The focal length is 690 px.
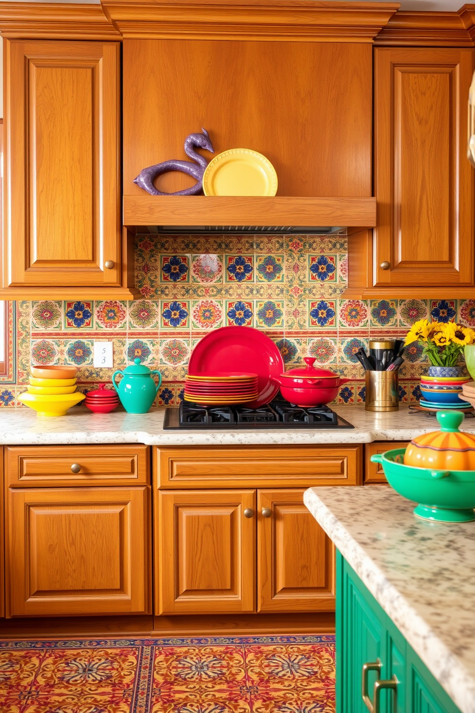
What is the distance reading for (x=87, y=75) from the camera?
287cm

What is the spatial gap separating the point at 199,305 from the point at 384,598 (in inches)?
94.6

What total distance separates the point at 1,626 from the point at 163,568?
726 millimetres

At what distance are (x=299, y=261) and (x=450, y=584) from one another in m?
2.44

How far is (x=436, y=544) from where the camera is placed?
1182 mm

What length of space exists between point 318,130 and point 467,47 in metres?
0.76

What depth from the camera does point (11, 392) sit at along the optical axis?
3.26 metres

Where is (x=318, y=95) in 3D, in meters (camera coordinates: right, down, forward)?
(0.34, -1.10, 2.89)

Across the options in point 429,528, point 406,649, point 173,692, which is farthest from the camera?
point 173,692

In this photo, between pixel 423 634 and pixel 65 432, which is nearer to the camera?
pixel 423 634

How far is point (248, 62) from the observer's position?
2863mm

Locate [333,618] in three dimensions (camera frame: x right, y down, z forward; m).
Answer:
(0.39, 1.08, 2.83)

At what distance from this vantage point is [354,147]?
291 cm

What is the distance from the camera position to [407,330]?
3.37 metres

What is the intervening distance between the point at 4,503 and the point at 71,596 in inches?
17.9

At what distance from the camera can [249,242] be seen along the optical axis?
3.30 m

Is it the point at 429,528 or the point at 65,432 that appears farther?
the point at 65,432

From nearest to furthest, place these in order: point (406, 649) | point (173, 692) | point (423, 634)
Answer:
point (423, 634), point (406, 649), point (173, 692)

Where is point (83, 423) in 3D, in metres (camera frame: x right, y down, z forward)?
(-0.64, 0.28, 2.85)

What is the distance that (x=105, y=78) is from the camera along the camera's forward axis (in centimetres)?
286

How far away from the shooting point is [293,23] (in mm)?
2826

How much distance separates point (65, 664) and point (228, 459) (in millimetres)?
972

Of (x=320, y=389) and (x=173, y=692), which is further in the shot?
(x=320, y=389)
